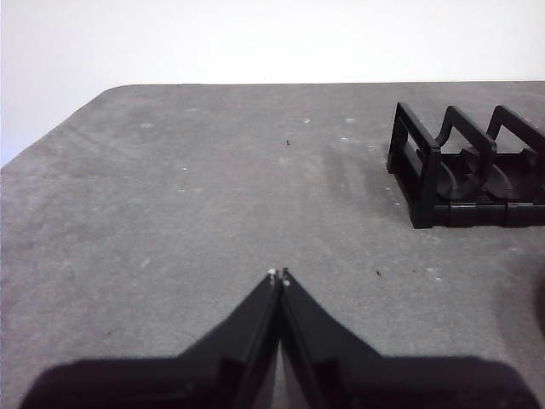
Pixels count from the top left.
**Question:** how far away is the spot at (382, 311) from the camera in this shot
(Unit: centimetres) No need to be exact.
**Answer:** 27 centimetres

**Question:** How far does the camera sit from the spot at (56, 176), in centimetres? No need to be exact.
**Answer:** 44 centimetres

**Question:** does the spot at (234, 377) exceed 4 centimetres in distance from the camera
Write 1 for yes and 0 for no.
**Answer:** 1

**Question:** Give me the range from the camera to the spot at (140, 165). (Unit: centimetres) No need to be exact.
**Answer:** 46 centimetres

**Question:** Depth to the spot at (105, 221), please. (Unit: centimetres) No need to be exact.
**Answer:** 37 centimetres

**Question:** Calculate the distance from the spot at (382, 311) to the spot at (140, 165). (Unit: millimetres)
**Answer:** 328 millimetres

